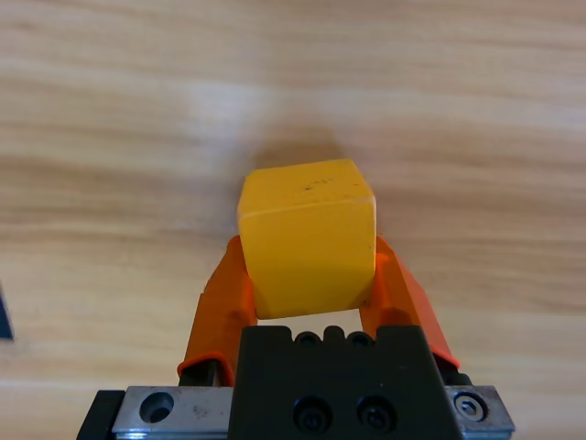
Of the spot at pixel column 430, row 399 and the spot at pixel column 212, row 256, which one is farther from the camera? the spot at pixel column 212, row 256
The spot at pixel column 541, row 280 or the spot at pixel column 262, row 373, which one's closer? the spot at pixel column 262, row 373
Say how far the spot at pixel column 103, row 257 is from the spot at pixel column 212, row 256. Round it. approximately 2 inches
So which is further, the spot at pixel column 103, row 257 or the spot at pixel column 320, row 56? the spot at pixel column 103, row 257
Compute the depth of the spot at pixel column 540, row 119 in camera coordinates. Round it. approximately 6 inches
